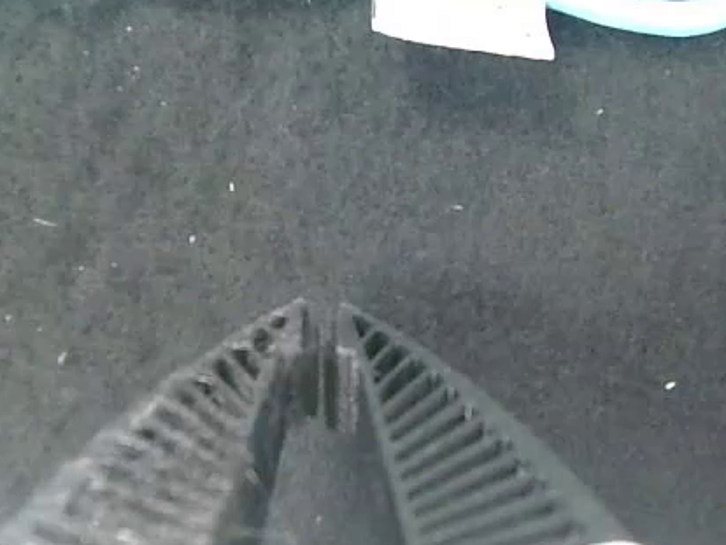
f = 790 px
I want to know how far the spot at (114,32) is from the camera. 16.5 cm.
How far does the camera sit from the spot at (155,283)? 16.1 cm.
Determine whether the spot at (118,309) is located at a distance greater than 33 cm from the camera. No.
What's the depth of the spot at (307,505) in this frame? 15.5 cm.
